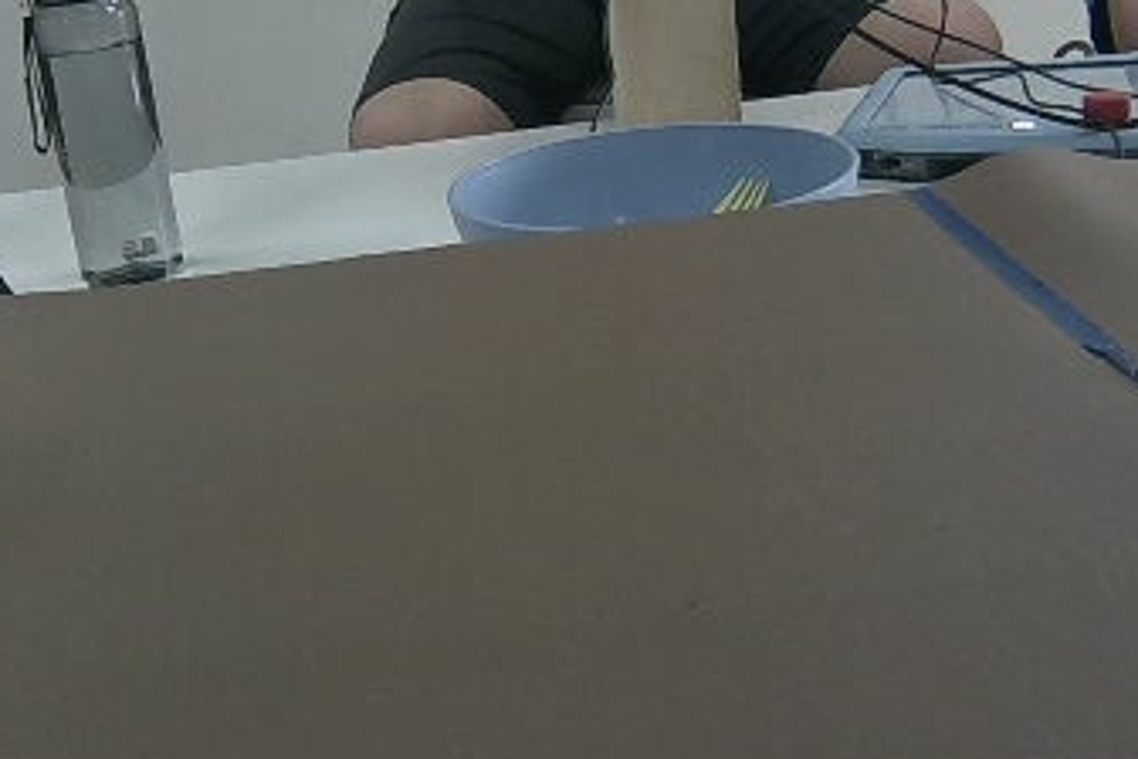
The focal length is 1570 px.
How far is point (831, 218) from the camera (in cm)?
63.1
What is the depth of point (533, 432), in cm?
47.0
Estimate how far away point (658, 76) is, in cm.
123.0
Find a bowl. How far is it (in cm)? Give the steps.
Location: (645, 171)
Endpoints: (447, 195), (851, 152)
Span in the image = √((851 − 447)² + (195 − 152)²) = 406 px
Real span ≈ 19.8 cm
Depth = focal length × real span ÷ span in the image = 1570 × 19.8 ÷ 406 = 76.6 cm
